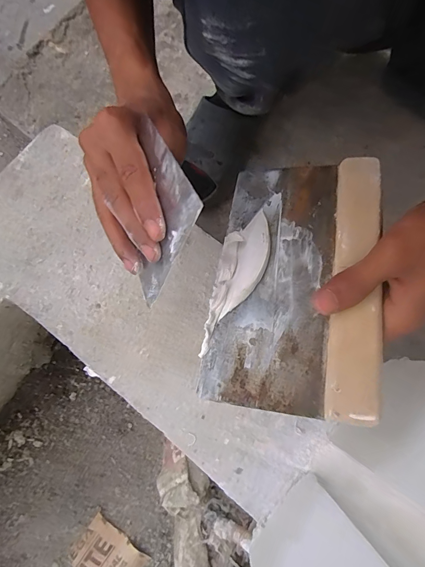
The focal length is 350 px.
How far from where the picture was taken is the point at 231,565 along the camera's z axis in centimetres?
49.1

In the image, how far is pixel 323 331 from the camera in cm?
23.7

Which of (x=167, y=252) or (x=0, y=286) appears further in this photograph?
(x=0, y=286)

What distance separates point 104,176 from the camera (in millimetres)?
236

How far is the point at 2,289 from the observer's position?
40.2cm

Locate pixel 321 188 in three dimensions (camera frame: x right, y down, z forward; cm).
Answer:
(8.7, -7.6, 28.3)

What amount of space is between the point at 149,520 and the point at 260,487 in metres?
0.312

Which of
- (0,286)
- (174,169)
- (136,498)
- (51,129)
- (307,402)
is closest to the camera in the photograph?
(174,169)

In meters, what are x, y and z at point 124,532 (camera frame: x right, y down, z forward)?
(-0.142, 0.404, 0.569)

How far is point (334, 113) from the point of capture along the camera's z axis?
1.950 feet

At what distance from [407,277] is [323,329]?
60 millimetres

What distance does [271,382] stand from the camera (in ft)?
0.761

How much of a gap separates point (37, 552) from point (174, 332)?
50.3cm

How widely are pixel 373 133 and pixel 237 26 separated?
0.502 m

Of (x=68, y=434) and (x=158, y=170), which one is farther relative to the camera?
(x=68, y=434)

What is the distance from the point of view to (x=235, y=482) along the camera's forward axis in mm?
359

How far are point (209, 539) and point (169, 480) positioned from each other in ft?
0.316

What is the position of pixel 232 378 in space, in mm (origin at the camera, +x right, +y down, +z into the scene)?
(14, 65, 240)

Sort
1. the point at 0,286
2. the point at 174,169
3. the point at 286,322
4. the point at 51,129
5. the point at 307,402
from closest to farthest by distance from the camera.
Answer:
1. the point at 174,169
2. the point at 307,402
3. the point at 286,322
4. the point at 0,286
5. the point at 51,129

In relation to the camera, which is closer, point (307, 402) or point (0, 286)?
point (307, 402)

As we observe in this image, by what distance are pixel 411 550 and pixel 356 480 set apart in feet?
0.292

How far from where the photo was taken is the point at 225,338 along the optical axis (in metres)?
0.253

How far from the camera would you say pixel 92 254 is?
411 millimetres
